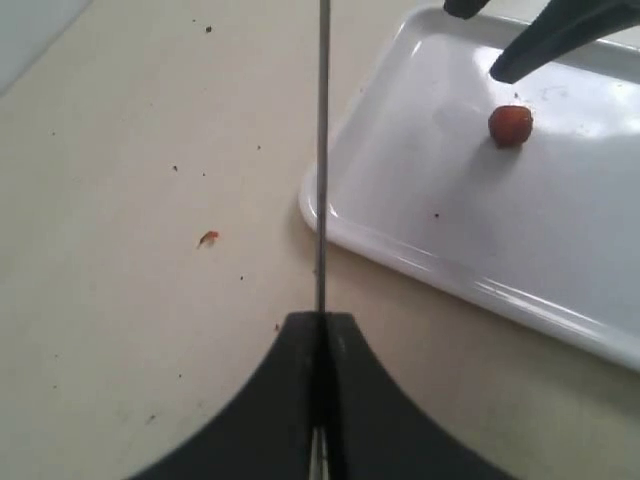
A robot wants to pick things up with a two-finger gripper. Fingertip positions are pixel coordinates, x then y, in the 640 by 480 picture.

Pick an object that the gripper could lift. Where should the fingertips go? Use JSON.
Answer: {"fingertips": [[467, 124], [547, 145]]}

